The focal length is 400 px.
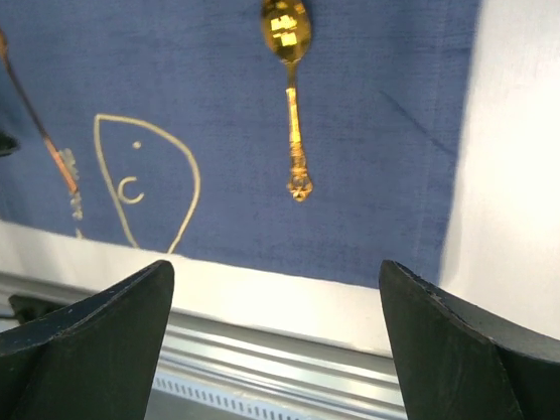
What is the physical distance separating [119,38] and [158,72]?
4.4 cm

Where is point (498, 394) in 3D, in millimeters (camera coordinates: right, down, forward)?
(38, 33, 68)

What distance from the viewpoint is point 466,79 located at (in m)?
0.252

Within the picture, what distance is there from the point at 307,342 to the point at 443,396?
1.109 ft

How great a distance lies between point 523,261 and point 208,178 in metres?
0.268

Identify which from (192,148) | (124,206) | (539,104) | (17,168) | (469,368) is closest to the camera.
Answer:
(469,368)

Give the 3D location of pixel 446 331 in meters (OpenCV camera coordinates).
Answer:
(0.038, 0.028, 0.089)

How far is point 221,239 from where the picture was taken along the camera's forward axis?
391 millimetres

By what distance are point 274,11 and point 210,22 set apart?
64mm

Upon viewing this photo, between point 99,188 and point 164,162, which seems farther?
point 99,188

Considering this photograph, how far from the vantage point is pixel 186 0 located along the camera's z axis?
0.985 feet

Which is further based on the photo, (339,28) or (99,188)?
(99,188)

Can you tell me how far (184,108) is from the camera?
0.342m

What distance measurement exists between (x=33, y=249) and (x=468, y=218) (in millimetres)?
532

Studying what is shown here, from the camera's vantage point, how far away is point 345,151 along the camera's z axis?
0.999ft

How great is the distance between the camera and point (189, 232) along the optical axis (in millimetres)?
403

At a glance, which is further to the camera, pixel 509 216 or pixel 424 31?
pixel 509 216

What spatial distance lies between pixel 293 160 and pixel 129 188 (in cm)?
18.8

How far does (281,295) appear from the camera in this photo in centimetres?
39.7

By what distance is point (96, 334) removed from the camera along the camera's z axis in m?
0.086

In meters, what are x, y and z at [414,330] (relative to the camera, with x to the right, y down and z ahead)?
(0.038, 0.034, 0.110)

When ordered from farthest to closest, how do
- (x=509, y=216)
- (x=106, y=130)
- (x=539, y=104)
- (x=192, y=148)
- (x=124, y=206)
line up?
(x=124, y=206) > (x=106, y=130) > (x=192, y=148) > (x=509, y=216) > (x=539, y=104)

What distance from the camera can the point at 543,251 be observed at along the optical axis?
28.3 centimetres
